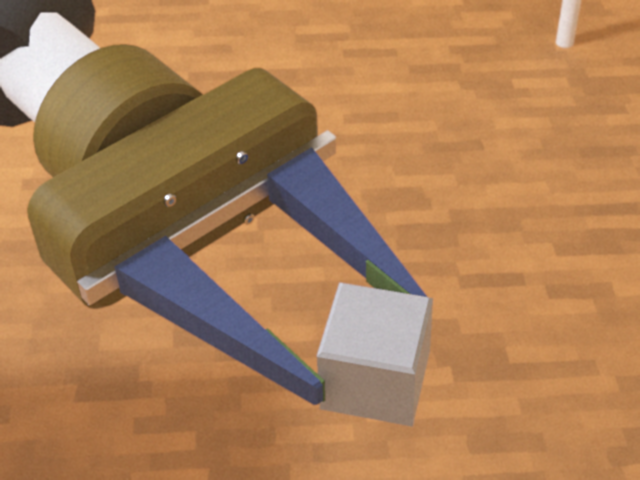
Give the depth of the cube at <375, 353> relative to the camera. Report lengths in inches. Reply in plain English. About 14.9 in.
Give the depth of pixel <590, 311> relative to the camera. Report lengths in inches. Reply in plain English. About 56.4 in.
Give the depth of pixel <86, 124> relative to the camera. Report lengths in inches. Reply in plain English. About 17.6 in.
Give the depth of pixel <334, 190> relative to the camera. Report lengths in inches. Reply in plain English. About 17.5 in.
